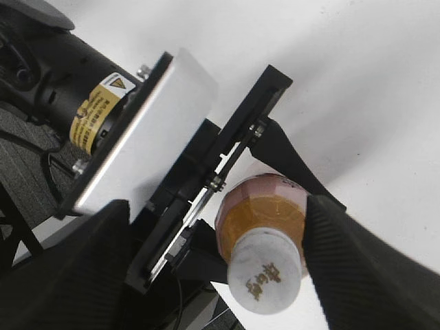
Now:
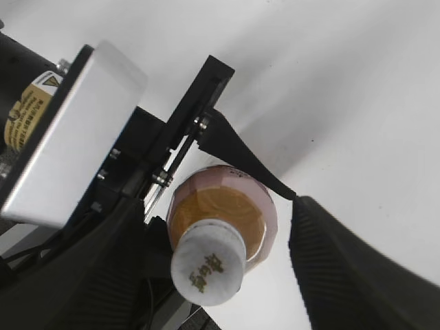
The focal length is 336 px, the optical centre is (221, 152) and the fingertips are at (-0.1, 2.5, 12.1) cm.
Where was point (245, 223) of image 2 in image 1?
[298, 234]
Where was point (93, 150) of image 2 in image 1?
[164, 153]
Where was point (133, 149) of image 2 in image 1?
[191, 153]
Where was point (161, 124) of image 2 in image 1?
[217, 129]
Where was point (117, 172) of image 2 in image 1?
[175, 174]
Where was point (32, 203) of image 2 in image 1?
[105, 199]
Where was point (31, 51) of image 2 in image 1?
[100, 53]
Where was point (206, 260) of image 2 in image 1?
[264, 269]
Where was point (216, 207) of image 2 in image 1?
[269, 215]
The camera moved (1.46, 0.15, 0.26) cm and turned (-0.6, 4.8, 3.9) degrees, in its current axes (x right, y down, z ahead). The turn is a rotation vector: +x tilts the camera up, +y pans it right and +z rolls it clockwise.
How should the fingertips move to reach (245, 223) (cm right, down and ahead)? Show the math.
Same point in image 1: (298, 234)
Lens distortion: small
Without the rotation = (298, 234) rotated by (0.6, -4.8, -3.9) degrees = (274, 225)
Shift in x = 274 − 245 = 29 px
Pixels from centre = 274 − 221 = 53 px
Depth = (focal length × move right − pixels from centre × move ahead) / shift = (336 × 1.46 − 53 × 0.26) / 29 = (490.56 − 13.78) / 29 = 476.78 / 29 = 16.4 cm
Right of the camera = (x − centre x) × depth / focal length = (245 − 221) × 16.4 / 336 = 1.2 cm
Down from the camera = (y − centre y) × depth / focal length = (223 − 152) × 16.4 / 336 = 3.5 cm
Offset = (right, down, depth) − fingertips = (1.2, 3.5, 16.4) − (-0.1, 2.5, 12.1) = (1.3, 1.0, 4.3) cm
Between the fingers? no
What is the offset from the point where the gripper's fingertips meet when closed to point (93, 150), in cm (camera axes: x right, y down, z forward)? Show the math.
Same point in image 1: (164, 153)
Lens distortion: small
Without the rotation = (164, 153) rotated by (0.6, -4.8, -3.9) degrees = (135, 154)
Shift in x = 135 − 93 = 42 px
Pixels from centre = 135 − 221 = -86 px
Depth = (focal length × move right − pixels from centre × move ahead) / shift = (336 × 1.46 − (-86) × 0.26) / 42 = (490.56 − (-22.36)) / 42 = 512.92 / 42 = 12.2 cm
Right of the camera = (x − centre x) × depth / focal length = (93 − 221) × 12.2 / 336 = -4.6 cm
Down from the camera = (y − centre y) × depth / focal length = (150 − 152) × 12.2 / 336 = -0.1 cm
Offset = (right, down, depth) − fingertips = (-4.6, -0.1, 12.2) − (-0.1, 2.5, 12.1) = (-4.5, -2.6, 0.1) cm
Between the fingers? no
